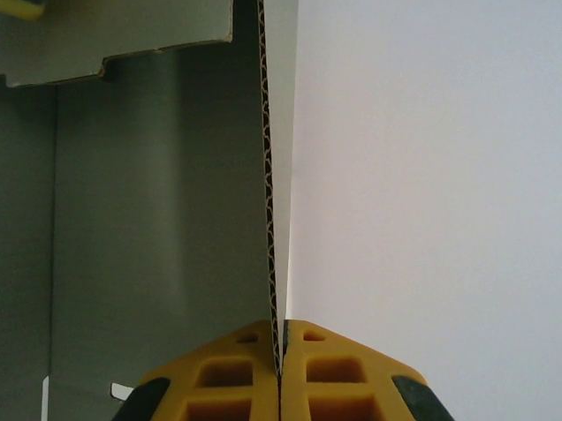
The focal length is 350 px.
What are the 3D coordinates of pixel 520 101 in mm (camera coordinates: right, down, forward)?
(252, -114, 359)

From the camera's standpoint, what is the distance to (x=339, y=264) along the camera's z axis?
1.559ft

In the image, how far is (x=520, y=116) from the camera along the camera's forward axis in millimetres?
361

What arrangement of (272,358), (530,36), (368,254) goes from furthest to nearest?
(368,254) > (530,36) > (272,358)

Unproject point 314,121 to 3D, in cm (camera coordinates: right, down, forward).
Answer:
(4.3, -11.7, 45.1)

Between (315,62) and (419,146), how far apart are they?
16.7 centimetres

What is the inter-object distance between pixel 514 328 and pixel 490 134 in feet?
0.745

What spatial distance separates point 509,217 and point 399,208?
0.118 meters

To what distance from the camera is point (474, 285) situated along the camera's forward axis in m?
0.409

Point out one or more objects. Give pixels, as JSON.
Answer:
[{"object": "thin grey corrugated-card paper box", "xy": [157, 228]}]

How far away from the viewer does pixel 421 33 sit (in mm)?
388

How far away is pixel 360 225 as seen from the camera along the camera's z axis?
1.494 feet

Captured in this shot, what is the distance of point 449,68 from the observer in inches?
15.03

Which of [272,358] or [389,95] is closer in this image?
[272,358]

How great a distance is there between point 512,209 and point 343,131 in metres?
0.213

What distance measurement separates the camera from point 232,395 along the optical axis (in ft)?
0.196

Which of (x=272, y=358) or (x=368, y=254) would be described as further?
(x=368, y=254)

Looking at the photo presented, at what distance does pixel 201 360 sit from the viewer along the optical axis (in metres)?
0.071
